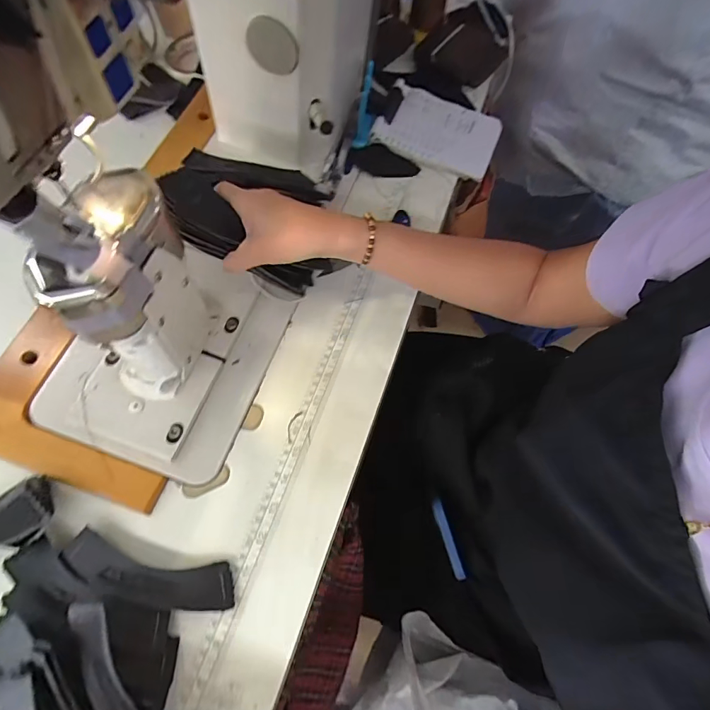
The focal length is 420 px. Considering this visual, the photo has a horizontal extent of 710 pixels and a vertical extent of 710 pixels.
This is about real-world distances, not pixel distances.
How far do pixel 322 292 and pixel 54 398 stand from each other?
0.27 meters

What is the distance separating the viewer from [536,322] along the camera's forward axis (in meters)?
0.41

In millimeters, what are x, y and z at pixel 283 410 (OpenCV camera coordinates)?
(-68, 52, 399)

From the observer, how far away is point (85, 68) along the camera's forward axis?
0.17 meters

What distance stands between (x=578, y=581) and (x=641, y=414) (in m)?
0.10

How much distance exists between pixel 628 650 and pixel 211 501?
0.995 feet

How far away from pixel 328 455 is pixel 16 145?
0.30m

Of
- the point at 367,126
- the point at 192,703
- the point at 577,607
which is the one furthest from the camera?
the point at 367,126

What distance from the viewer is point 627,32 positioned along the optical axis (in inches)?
21.33

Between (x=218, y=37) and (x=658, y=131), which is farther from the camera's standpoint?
(x=658, y=131)

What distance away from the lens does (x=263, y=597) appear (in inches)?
13.20

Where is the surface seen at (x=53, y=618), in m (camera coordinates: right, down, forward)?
(-0.221, 0.193, 0.310)

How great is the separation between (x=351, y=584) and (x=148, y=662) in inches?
7.19

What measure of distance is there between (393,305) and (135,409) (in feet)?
0.85

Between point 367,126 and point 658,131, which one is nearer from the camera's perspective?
point 367,126

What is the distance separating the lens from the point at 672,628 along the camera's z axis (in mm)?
190

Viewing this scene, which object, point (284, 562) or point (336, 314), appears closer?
point (284, 562)

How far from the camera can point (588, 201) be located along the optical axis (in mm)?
676

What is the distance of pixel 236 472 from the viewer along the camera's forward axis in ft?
1.24

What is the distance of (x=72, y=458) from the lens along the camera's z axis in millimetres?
365

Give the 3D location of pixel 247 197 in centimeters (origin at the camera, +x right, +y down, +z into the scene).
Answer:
(-9.2, -13.5, 36.3)

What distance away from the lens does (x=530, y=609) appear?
0.27 m

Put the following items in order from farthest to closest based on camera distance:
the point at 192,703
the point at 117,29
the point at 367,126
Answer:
the point at 367,126 → the point at 192,703 → the point at 117,29
